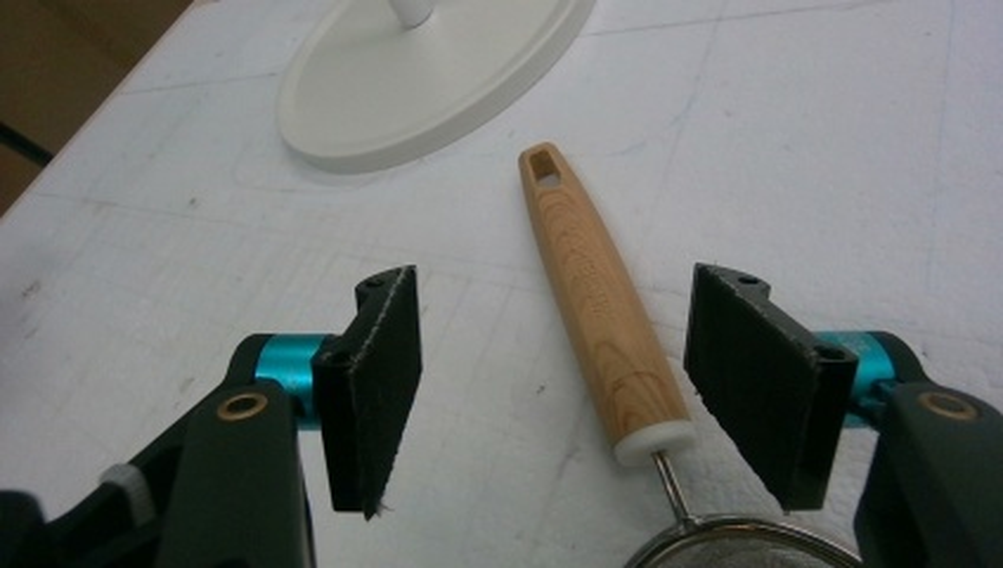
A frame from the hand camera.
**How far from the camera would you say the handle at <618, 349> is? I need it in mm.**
The handle at <618, 349> has a depth from the camera of 136 mm.

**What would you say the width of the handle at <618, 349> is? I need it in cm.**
The width across the handle at <618, 349> works out to 2.2 cm.

